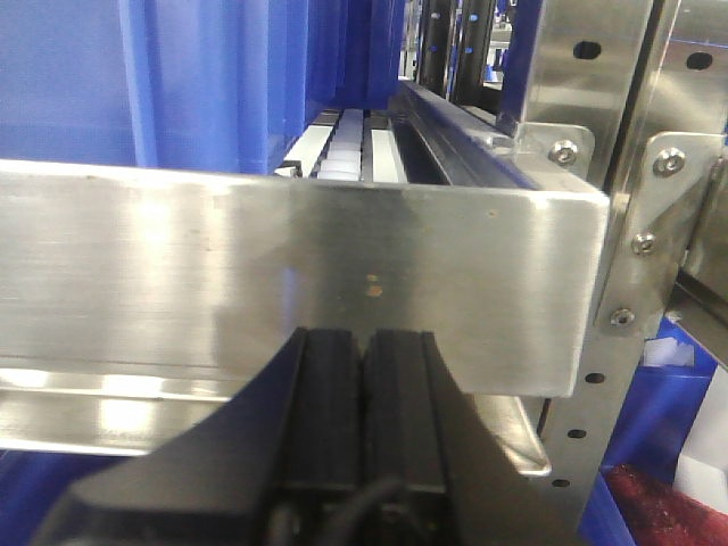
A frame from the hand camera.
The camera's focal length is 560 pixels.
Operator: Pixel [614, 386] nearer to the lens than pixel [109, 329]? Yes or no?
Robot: no
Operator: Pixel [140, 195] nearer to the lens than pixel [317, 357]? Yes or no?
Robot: no
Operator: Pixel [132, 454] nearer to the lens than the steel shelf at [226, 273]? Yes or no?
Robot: no
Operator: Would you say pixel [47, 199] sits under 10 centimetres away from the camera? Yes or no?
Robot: no
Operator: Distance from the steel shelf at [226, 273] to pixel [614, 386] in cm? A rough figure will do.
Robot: 30 centimetres
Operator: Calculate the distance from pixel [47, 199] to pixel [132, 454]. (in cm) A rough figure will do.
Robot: 10 centimetres
